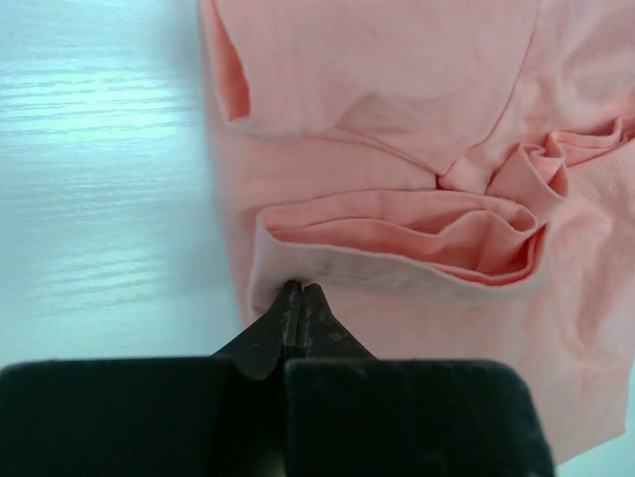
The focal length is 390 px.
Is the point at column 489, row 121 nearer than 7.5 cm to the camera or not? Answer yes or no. No
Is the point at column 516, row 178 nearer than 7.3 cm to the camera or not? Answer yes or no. No
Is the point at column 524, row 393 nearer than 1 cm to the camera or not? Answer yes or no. No
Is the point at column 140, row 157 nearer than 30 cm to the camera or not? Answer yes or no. Yes
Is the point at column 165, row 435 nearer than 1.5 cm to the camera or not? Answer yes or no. No
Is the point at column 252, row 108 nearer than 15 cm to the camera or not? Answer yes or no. Yes
